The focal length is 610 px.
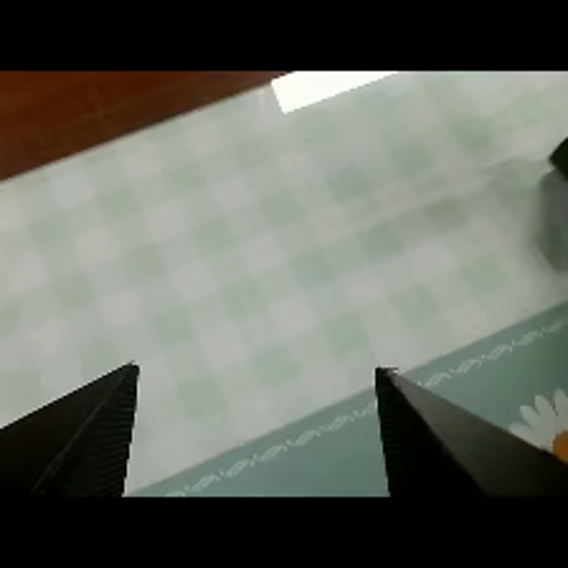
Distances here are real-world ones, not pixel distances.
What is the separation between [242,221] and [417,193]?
18.8 cm

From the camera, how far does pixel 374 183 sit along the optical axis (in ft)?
2.130

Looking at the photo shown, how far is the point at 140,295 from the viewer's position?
24.13 inches

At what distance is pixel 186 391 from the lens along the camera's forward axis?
1.918ft

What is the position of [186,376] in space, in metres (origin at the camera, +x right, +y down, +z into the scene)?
(-0.076, 0.080, 0.589)

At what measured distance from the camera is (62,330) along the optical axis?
1.977 ft

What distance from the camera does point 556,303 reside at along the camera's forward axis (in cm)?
60.6

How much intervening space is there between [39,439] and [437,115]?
666 mm

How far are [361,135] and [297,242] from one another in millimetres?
145

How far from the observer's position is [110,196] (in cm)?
64.6

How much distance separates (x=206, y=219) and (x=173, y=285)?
0.079 m

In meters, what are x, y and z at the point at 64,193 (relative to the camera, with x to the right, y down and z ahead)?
(-0.213, -0.106, 0.647)

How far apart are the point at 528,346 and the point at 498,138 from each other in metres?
0.232

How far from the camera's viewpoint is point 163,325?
0.604 m

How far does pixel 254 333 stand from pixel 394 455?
49.3 centimetres

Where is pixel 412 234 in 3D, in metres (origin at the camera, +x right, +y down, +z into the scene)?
(0.153, -0.062, 0.631)

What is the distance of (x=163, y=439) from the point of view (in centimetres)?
57.1

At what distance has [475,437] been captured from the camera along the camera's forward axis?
0.287ft
